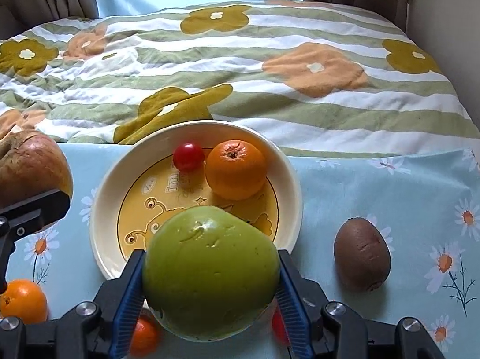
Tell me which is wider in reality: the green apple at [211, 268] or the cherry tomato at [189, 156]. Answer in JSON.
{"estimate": "green apple"}

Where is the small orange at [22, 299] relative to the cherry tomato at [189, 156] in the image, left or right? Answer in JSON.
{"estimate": "left"}

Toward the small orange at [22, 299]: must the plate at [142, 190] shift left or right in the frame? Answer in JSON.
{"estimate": "left"}

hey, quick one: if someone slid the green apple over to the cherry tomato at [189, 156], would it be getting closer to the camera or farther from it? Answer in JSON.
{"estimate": "farther"}

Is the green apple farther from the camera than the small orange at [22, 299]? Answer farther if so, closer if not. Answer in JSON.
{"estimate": "closer"}

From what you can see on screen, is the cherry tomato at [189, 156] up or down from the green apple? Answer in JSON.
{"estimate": "up"}

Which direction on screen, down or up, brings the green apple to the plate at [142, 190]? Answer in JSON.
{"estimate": "up"}

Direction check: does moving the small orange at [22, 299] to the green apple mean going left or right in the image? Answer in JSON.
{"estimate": "right"}

